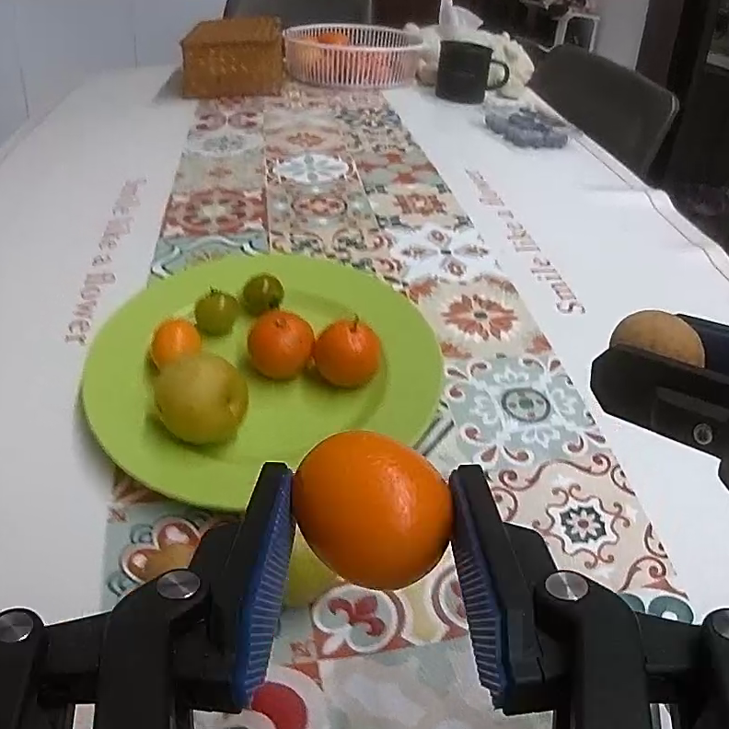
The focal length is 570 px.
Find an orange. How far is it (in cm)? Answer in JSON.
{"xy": [376, 508], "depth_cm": 10.3}
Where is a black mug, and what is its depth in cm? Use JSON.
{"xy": [466, 69], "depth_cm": 82.6}
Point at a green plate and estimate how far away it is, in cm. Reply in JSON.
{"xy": [378, 299], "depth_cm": 39.0}
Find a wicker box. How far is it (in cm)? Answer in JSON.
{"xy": [233, 55], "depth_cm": 77.1}
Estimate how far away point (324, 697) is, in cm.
20.5
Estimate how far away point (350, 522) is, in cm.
10.3
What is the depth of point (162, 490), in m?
0.255
